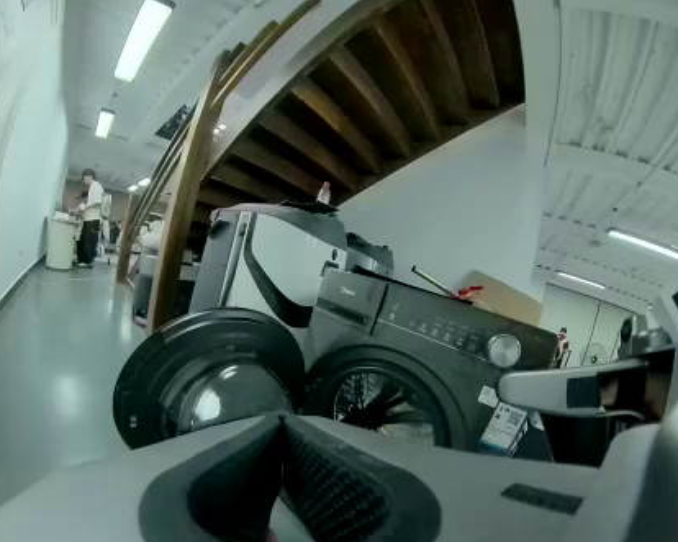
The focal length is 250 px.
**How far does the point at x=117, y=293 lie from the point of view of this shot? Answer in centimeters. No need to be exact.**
Estimated at 217 cm.

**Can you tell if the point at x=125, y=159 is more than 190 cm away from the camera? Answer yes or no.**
yes

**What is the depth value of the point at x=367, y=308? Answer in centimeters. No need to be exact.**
Estimated at 64 cm.

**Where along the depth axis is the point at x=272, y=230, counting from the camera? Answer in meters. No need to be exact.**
1.02 m from the camera.

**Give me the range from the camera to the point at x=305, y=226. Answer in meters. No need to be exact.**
1.05 m or so.

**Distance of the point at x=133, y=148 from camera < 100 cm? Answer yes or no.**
no

